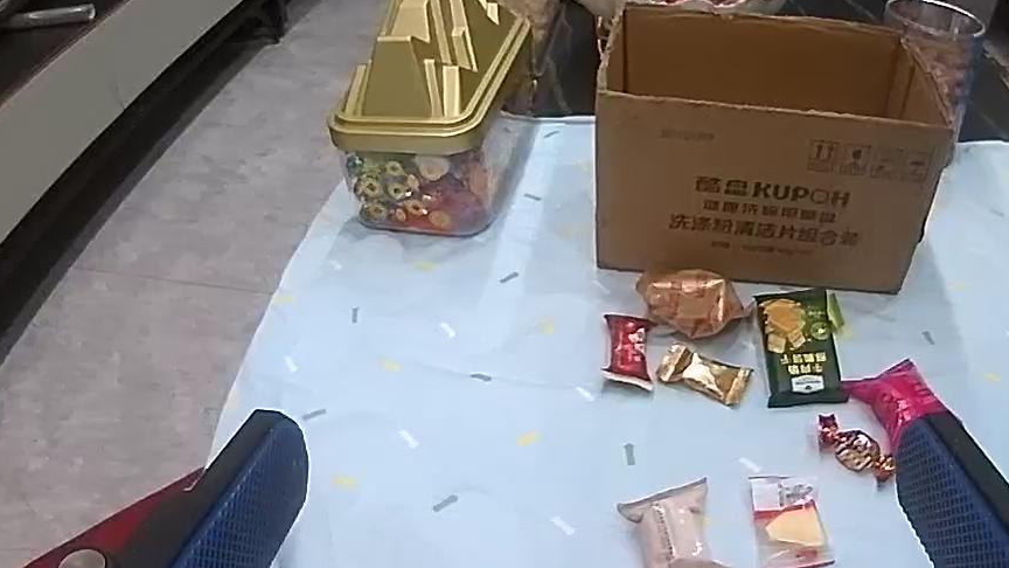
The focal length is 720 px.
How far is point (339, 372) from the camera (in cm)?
46.2
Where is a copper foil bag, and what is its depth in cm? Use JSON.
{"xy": [688, 296], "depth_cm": 46.6}
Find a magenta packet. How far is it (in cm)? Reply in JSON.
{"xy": [890, 394], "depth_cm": 41.1}
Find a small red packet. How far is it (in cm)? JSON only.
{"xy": [628, 350], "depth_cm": 45.9}
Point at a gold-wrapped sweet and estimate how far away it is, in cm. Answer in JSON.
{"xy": [704, 375], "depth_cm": 45.4}
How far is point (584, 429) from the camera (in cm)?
43.0
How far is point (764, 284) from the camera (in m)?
0.53
